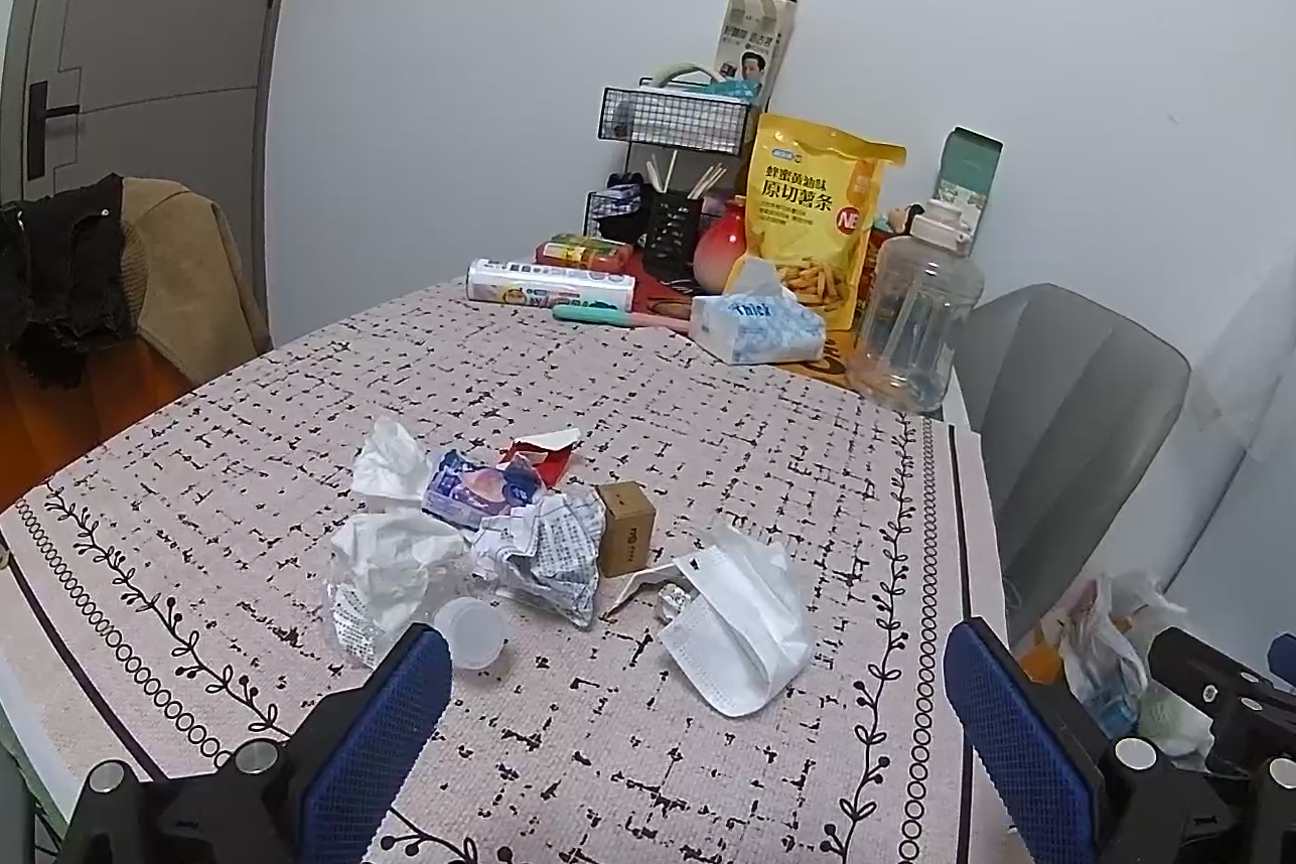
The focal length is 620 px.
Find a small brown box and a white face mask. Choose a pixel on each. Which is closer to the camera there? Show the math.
Small brown box: pixel (626, 527), depth ≈ 33.8 cm
White face mask: pixel (746, 624), depth ≈ 29.2 cm
Depths: 29.2 < 33.8
Closer: white face mask
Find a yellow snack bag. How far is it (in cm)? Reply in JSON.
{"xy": [813, 206], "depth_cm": 76.6}
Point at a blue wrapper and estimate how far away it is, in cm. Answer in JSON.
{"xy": [474, 484], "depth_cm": 35.2}
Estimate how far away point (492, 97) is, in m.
1.12
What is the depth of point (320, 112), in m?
1.25
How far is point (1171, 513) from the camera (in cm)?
102.4
